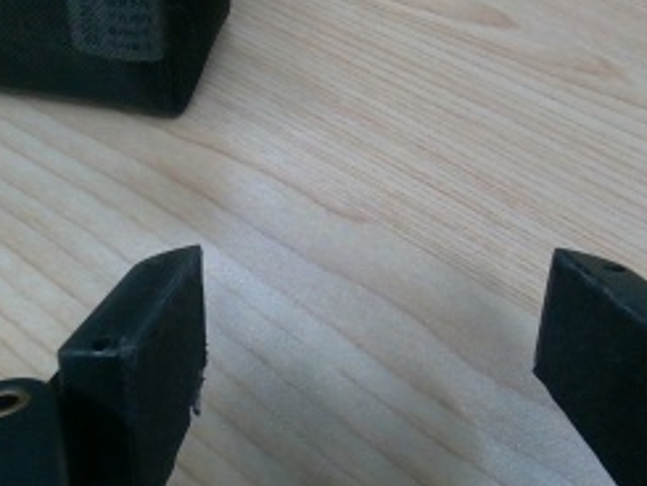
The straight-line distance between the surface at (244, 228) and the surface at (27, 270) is 5.0 centimeters.
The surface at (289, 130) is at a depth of 15.6 centimeters.
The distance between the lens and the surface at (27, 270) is 12.8 centimeters.
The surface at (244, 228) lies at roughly 13.9 centimeters from the camera.
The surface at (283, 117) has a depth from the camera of 15.8 centimeters.
